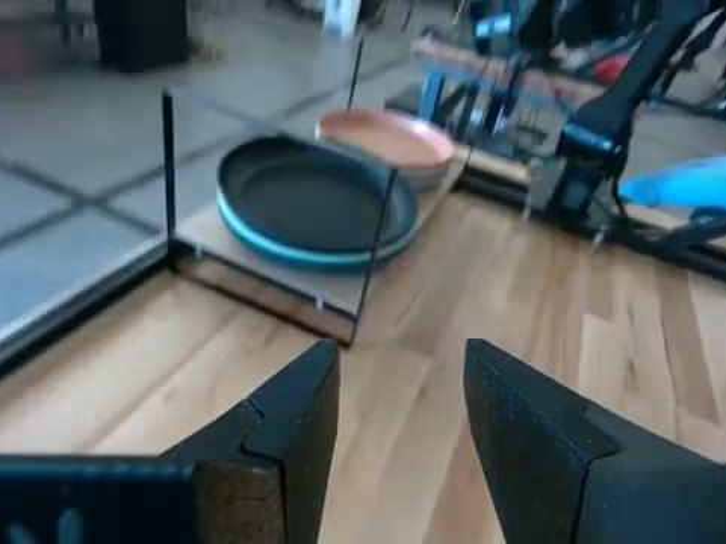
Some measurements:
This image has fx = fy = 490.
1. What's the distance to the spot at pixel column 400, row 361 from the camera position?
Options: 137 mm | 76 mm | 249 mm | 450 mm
450 mm
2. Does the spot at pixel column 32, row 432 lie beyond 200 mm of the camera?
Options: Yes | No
Yes
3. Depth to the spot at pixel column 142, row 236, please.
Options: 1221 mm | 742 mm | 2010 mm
2010 mm
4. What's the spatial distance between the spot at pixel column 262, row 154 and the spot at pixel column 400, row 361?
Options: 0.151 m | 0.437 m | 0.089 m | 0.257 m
0.257 m
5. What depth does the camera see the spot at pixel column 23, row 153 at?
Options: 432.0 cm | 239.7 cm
239.7 cm
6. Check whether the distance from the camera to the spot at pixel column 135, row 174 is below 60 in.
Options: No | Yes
No
